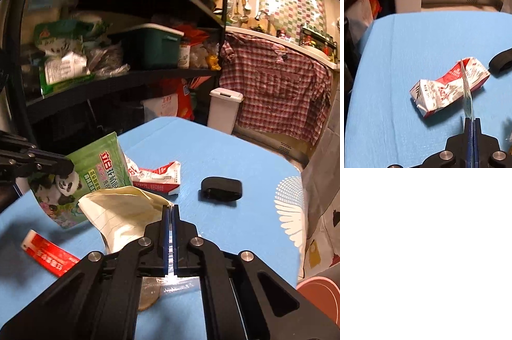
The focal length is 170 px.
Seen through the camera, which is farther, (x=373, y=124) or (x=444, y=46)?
(x=444, y=46)

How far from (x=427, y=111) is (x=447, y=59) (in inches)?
5.69

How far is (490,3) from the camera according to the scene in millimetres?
1217

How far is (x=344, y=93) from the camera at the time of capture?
0.43m

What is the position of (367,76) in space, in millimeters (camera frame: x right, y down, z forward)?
(-115, -13, 297)

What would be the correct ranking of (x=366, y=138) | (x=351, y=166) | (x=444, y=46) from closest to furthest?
(x=351, y=166)
(x=366, y=138)
(x=444, y=46)

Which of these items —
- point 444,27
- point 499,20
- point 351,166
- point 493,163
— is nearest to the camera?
point 493,163

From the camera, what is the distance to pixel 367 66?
1.037 ft

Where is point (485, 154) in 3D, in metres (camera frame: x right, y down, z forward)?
(0.029, 0.038, 0.079)

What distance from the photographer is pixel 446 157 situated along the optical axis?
7.8cm

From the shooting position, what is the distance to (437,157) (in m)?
0.08

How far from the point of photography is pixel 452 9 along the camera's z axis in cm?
116.2

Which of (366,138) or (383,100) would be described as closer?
(366,138)

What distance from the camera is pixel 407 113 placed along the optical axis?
9.68 inches

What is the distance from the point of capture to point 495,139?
9.1 cm

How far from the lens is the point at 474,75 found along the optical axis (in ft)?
0.80

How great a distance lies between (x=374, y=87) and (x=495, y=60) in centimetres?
22.3

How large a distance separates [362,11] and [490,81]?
499 mm

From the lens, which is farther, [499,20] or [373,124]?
[499,20]

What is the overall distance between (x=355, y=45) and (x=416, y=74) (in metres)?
0.35

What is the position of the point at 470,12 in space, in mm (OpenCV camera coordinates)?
(120, -219, 460)

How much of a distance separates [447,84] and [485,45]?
17.0 centimetres
